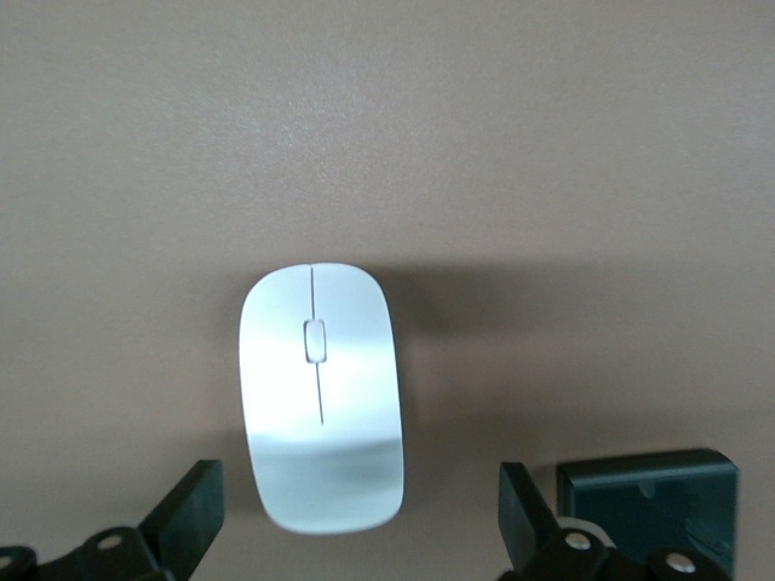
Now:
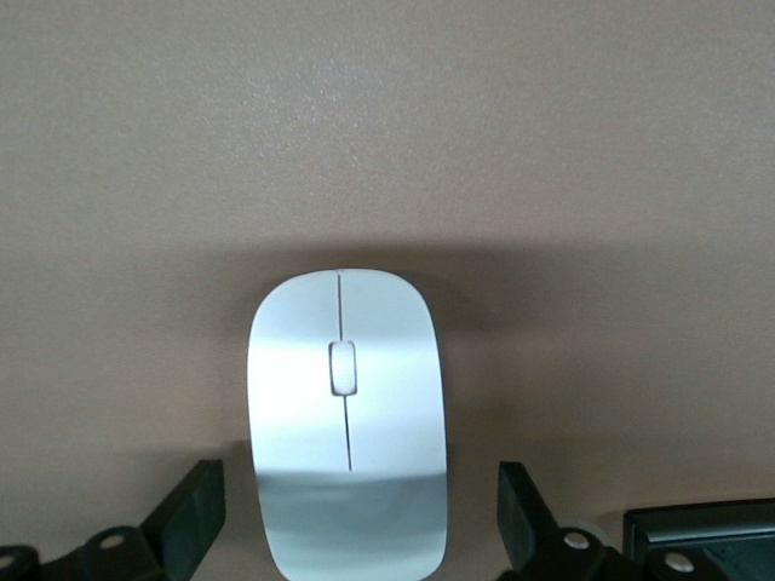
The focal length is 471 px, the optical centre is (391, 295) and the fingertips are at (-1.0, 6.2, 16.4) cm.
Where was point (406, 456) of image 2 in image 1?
[368, 419]
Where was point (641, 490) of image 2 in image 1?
[569, 447]
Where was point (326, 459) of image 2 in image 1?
[305, 421]
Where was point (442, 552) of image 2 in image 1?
[400, 501]
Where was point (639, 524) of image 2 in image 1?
[567, 473]
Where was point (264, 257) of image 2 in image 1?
[251, 256]
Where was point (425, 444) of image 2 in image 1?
[382, 409]
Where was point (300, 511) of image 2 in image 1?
[285, 463]
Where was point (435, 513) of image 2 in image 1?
[394, 469]
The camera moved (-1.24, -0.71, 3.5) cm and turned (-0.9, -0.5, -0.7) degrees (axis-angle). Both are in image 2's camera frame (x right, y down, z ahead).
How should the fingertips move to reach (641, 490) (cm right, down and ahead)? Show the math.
Same point in image 1: (569, 447)
Lens distortion: small
Corrected for the turn = (569, 447) rotated by (0.9, 0.5, 0.7) degrees = (571, 442)
Shift in x = 571 - 641 = -70 px
Pixels from centre = 571 - 391 = 180 px
Depth = (focal length * move right - pixels from centre * move ahead) / shift = (471 * (-1.24) - 180 * 3.5) / (-70) = (-584.04 - 630) / (-70) = -1214.04 / (-70) = 17.3 cm
Right of the camera ≈ 9.3 cm
Down from the camera ≈ 7.3 cm
Offset = (right, down, depth) - fingertips = (9.3, 7.3, 17.3) - (-1.0, 6.2, 16.4) = (10.3, 1.1, 0.9) cm
Would closing now pinch that exact spot? no
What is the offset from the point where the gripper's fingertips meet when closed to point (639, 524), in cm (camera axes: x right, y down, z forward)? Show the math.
Same point in image 1: (567, 473)
Lens distortion: small
Corrected for the turn = (567, 473) rotated by (0.9, 0.5, 0.7) degrees = (569, 467)
Shift in x = 569 - 639 = -70 px
Pixels from centre = 569 - 391 = 178 px
Depth = (focal length * move right - pixels from centre * move ahead) / shift = (471 * (-1.24) - 178 * 3.5) / (-70) = (-584.04 - 623) / (-70) = -1207.04 / (-70) = 17.2 cm
Right of the camera ≈ 9.2 cm
Down from the camera ≈ 8.5 cm
Offset = (right, down, depth) - fingertips = (9.2, 8.5, 17.2) - (-1.0, 6.2, 16.4) = (10.2, 2.3, 0.8) cm
Would closing now pinch that exact spot? no
